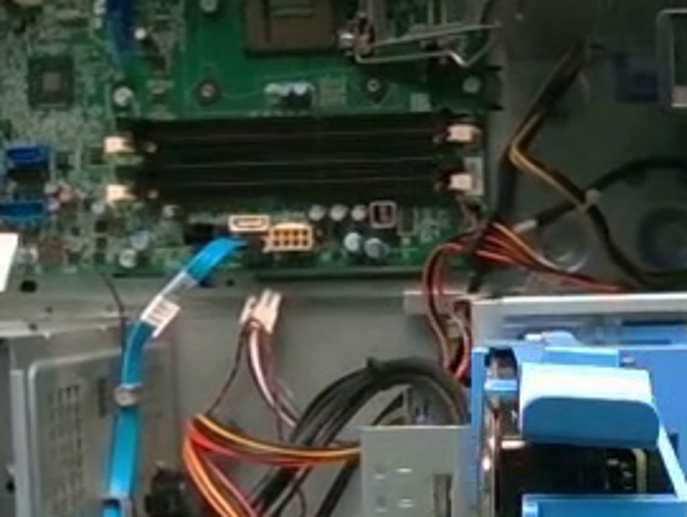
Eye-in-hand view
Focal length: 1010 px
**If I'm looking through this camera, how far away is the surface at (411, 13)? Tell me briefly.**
Approximately 44 centimetres.

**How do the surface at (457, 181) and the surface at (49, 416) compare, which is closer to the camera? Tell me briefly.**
That's the surface at (49, 416).

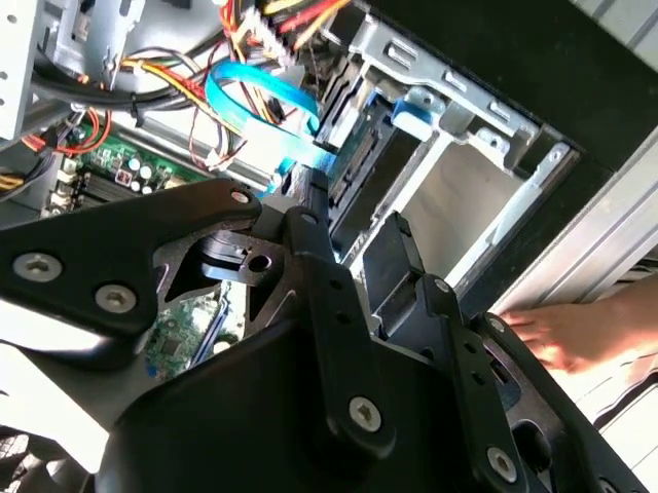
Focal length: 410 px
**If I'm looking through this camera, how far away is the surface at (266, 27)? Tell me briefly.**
Approximately 13 centimetres.

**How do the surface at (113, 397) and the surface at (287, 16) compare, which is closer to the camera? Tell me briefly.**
That's the surface at (113, 397).

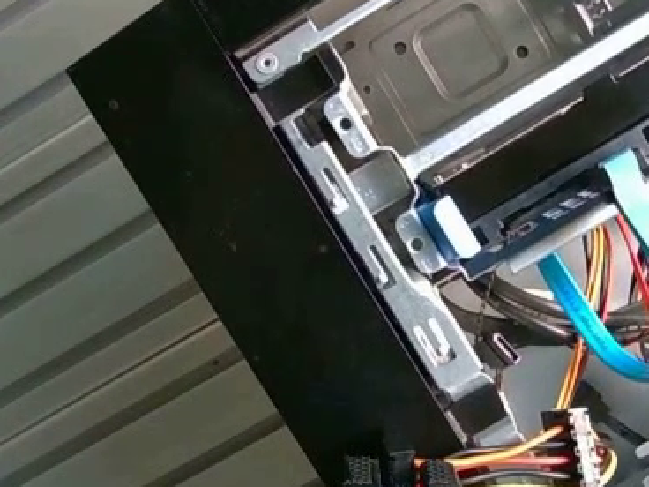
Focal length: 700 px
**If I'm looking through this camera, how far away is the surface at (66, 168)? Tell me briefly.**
Approximately 35 centimetres.

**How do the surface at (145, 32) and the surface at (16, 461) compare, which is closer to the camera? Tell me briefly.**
That's the surface at (145, 32).

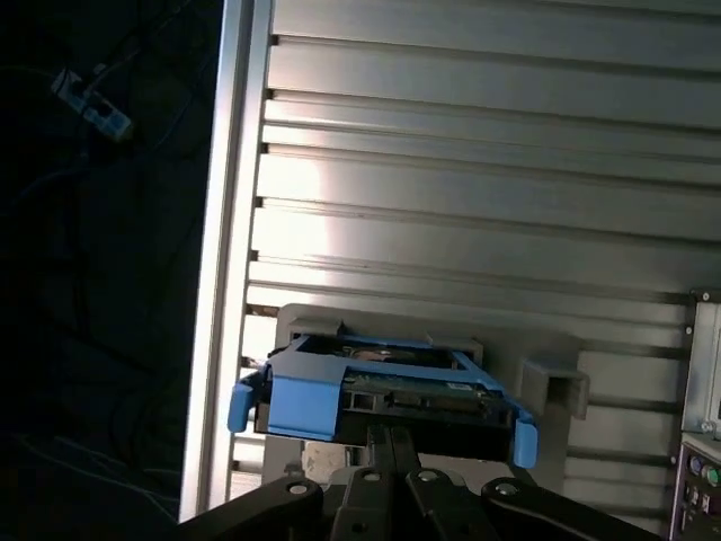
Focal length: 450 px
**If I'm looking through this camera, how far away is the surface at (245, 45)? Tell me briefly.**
Approximately 33 centimetres.

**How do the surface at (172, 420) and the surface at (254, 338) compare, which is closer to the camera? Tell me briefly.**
That's the surface at (254, 338).

